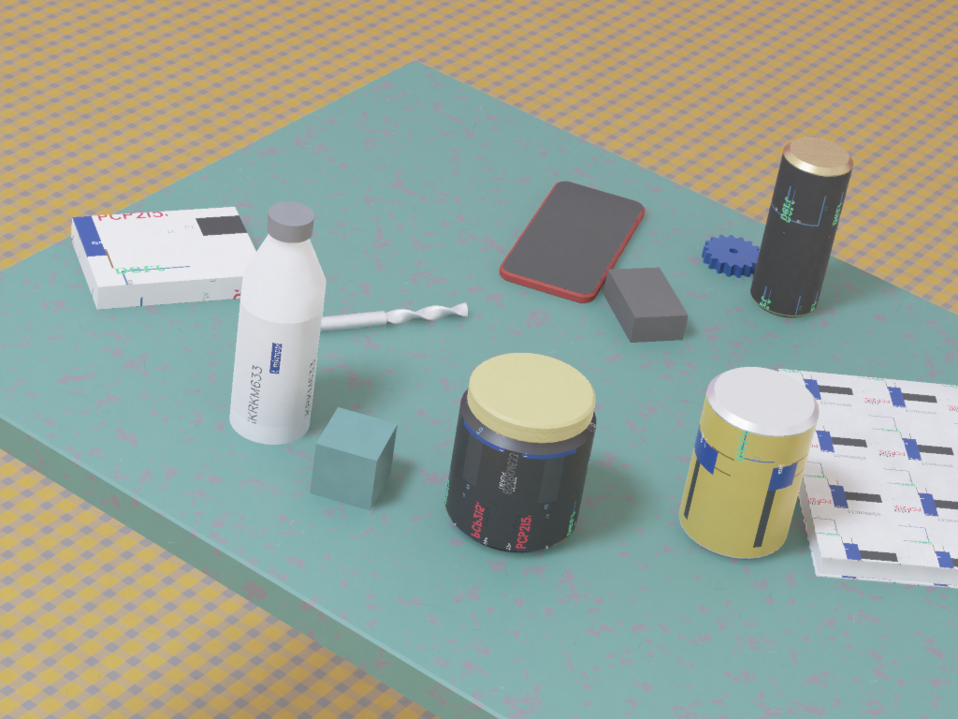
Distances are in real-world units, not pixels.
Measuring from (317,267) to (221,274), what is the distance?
0.641ft

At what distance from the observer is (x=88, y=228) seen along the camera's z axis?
1.78 metres

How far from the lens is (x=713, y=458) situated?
1562 millimetres

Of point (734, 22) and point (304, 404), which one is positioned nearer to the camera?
point (304, 404)

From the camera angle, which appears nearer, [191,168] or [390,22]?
[191,168]

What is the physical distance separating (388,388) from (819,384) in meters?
0.32

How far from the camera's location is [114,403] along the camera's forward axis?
1646 mm

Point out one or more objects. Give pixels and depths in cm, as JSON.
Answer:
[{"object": "block", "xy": [645, 304], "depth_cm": 179.7}, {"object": "phone", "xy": [573, 242], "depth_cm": 188.5}]

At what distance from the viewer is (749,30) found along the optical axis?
12.050 feet

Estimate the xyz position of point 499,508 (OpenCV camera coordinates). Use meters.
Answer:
(0.013, 0.096, 1.546)

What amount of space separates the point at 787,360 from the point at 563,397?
317 mm

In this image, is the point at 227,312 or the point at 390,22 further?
the point at 390,22

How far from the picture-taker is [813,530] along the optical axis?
1619 mm

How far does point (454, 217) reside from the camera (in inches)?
75.06

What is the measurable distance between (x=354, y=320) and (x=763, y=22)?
2081 mm

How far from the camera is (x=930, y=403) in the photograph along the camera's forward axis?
68.95 inches

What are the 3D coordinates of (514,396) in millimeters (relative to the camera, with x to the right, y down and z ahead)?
(22, 24, 1534)

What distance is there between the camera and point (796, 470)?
5.133ft
